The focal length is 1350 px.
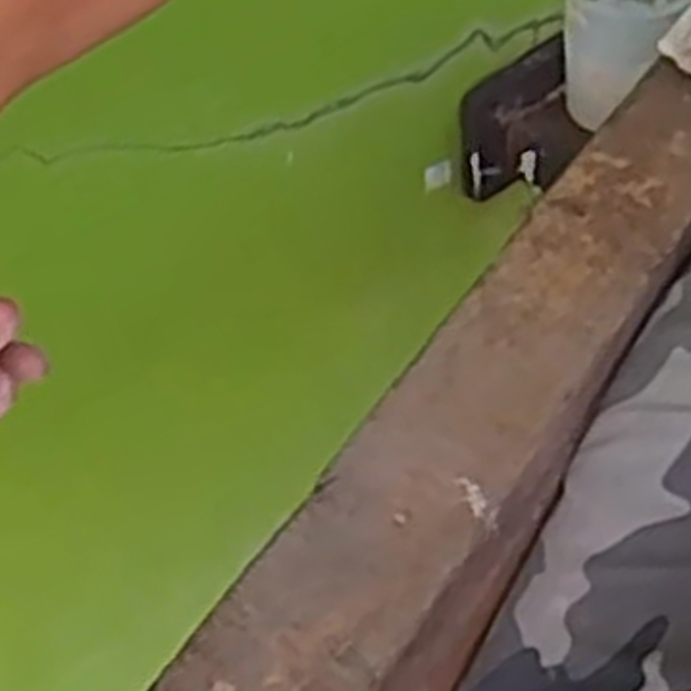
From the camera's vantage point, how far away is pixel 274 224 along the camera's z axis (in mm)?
658

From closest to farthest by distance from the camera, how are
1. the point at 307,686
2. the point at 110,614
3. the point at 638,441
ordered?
the point at 307,686, the point at 638,441, the point at 110,614

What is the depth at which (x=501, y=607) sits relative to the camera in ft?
1.57

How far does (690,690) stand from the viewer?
0.44 m

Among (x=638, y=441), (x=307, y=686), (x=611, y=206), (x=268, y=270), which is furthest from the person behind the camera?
(x=268, y=270)

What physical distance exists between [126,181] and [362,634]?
0.24m

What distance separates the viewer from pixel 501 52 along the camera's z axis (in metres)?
0.68

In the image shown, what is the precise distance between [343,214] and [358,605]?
0.30 meters

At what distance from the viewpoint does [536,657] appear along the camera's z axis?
457 millimetres

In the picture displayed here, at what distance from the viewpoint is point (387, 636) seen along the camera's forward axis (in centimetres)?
41.8

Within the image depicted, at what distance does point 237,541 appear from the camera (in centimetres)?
85.8

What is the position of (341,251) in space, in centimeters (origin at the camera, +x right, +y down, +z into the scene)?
(-0.2, -4.9, 70.7)

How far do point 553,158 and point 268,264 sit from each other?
6.15 inches

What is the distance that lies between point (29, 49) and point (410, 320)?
0.48 m

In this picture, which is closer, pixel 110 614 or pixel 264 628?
pixel 264 628

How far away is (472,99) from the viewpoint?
0.69 m

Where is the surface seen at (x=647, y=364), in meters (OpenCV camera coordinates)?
(0.111, 0.007, 0.493)

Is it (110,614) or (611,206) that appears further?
(110,614)

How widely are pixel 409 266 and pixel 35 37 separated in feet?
1.43

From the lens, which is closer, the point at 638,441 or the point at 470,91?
the point at 638,441

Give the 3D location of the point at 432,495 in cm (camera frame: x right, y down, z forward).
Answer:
(2.9, 5.0, 45.0)

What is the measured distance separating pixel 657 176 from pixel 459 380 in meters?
0.14

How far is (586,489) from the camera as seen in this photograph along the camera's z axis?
479 mm
